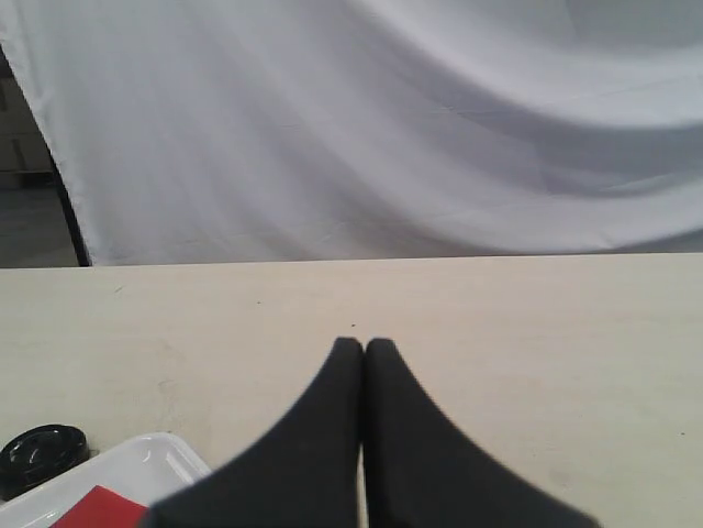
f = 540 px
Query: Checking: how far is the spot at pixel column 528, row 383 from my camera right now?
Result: approximately 46.6 cm
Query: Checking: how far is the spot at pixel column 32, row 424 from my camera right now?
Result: approximately 46.2 cm
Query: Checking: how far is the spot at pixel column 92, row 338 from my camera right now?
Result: approximately 58.2 cm
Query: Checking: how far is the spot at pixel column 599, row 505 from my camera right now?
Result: approximately 35.2 cm
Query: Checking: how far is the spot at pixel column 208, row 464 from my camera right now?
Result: approximately 40.5 cm
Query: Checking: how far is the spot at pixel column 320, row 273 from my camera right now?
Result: approximately 68.9 cm
